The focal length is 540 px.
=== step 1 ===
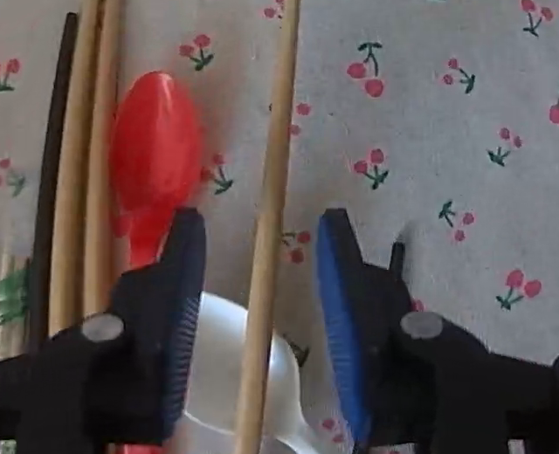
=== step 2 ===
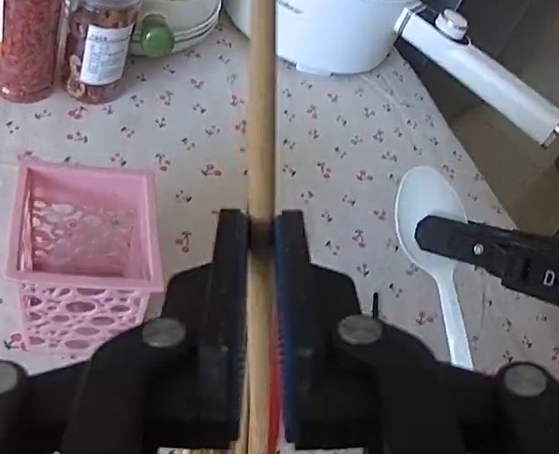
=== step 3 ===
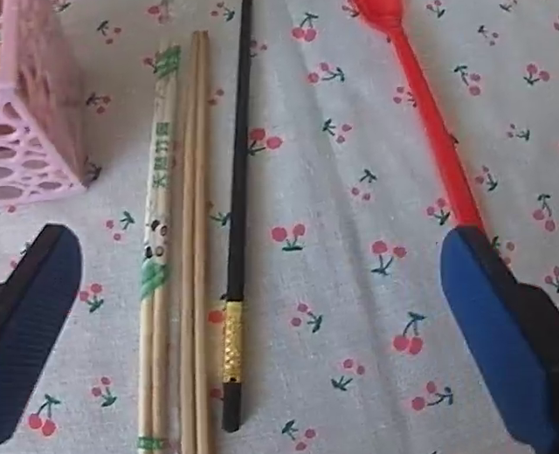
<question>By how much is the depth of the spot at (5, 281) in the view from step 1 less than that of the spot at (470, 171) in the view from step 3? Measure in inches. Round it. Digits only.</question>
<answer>4</answer>
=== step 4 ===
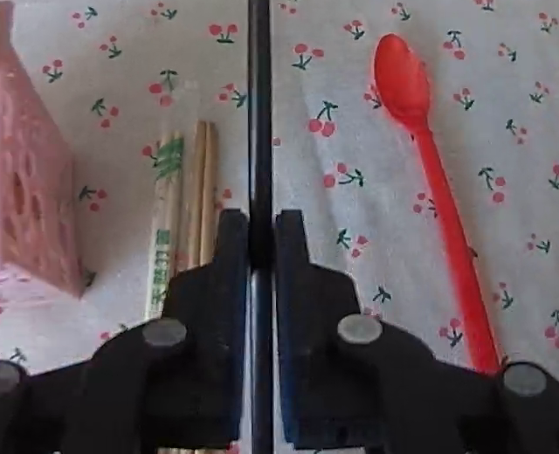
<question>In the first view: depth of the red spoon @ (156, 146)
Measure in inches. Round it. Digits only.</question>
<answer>6</answer>
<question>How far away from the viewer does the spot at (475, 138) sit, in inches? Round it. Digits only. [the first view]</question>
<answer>7</answer>
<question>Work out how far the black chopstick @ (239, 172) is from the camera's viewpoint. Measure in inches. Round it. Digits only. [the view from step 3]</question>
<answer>9</answer>
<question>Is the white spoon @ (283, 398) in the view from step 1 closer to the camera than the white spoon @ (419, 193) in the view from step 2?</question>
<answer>yes</answer>
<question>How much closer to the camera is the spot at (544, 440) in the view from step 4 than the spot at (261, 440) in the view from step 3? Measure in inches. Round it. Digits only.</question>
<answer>6</answer>
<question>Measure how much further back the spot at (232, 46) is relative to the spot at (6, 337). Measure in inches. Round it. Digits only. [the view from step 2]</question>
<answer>10</answer>
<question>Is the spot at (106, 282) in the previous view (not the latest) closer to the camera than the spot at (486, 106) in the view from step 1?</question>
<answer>no</answer>
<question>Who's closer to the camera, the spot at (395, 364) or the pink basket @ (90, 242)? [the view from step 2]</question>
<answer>spot at (395, 364)</answer>
